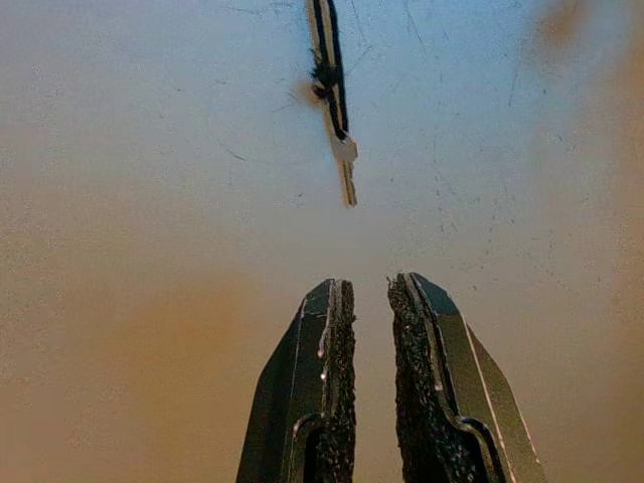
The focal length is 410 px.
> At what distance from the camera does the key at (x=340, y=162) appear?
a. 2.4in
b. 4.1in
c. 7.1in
c
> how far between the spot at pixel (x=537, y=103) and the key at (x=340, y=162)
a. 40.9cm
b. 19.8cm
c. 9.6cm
c
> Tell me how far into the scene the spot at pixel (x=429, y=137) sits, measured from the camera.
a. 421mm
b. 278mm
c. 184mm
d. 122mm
c
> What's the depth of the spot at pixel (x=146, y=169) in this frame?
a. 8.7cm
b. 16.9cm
b
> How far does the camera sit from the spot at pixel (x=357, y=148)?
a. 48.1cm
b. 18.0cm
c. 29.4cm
b
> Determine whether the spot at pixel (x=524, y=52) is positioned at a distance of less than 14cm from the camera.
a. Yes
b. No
b
